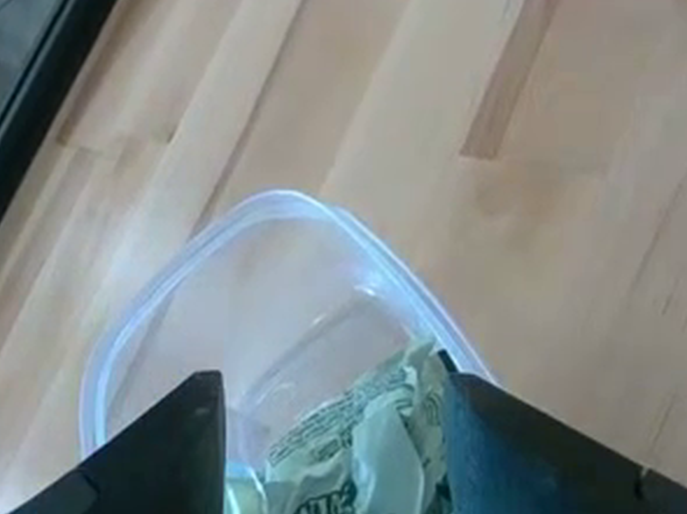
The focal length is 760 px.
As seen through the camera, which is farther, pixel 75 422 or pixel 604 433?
pixel 75 422

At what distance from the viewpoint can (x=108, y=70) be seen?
1.140 ft

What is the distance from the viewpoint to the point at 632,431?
0.171m

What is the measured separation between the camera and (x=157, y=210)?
28.8cm

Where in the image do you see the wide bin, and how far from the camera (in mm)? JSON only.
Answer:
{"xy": [213, 291], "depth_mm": 255}

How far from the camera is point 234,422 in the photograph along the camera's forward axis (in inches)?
8.97

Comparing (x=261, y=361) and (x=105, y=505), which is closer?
(x=105, y=505)

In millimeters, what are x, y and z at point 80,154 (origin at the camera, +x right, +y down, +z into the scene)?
(-120, -47, 333)

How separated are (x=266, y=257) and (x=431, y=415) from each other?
0.362ft

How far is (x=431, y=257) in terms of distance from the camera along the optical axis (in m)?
0.215

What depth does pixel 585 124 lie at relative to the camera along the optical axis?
0.208 m

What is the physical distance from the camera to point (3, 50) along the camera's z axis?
2363mm

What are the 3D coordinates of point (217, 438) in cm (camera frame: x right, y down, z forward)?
(-1.5, 2.2, 8.9)

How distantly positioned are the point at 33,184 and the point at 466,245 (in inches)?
8.91

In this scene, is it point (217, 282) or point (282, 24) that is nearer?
point (217, 282)

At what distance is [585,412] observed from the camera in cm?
17.7

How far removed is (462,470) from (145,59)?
28.4cm

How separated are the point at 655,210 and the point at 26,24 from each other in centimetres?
253.2
